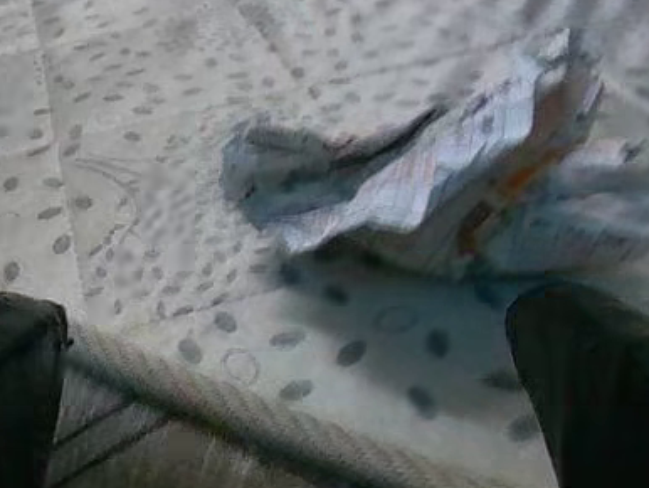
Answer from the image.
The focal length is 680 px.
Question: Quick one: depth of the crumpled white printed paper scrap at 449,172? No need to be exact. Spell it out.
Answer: One hundred twenty-seven millimetres.

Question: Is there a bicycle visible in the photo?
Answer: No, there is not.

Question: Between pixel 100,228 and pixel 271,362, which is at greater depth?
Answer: Pixel 100,228.

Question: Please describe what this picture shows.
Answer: A crumpled, whitish piece of paper-like or cloth-like material with some orange-brown marks lies on a pale surface patterned with dark oval spots, with a rope-like edge in the foreground and a dark gripper finger at each side.

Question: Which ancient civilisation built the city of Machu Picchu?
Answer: The Inca civilisation.

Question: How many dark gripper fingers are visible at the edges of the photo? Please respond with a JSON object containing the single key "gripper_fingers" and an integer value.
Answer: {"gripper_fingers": 2}

